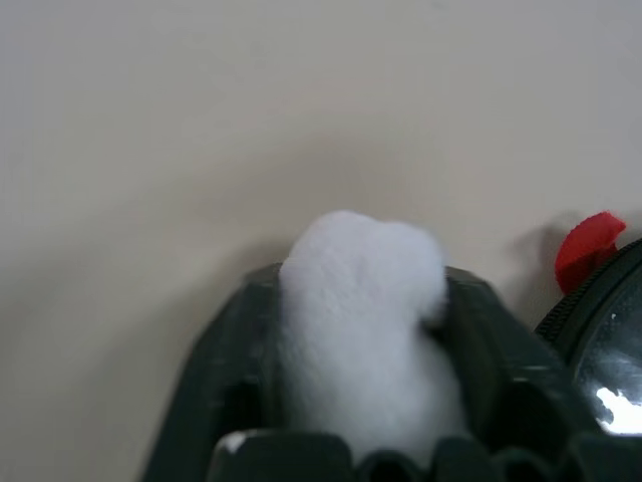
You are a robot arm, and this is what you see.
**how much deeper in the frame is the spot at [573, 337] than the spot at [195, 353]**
The gap is 3.8 cm.

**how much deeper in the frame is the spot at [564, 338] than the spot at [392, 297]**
The gap is 2.7 cm.

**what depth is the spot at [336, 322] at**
Maybe 7.4 cm.

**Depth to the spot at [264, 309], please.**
I'd estimate 7.1 cm.

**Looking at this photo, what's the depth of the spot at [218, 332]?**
6.7 cm from the camera.

